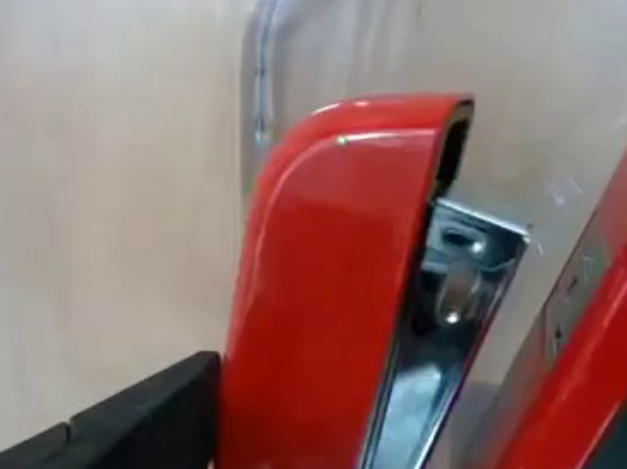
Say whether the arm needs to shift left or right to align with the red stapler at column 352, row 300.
Looks like left.
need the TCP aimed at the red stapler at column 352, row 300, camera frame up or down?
Shift up.
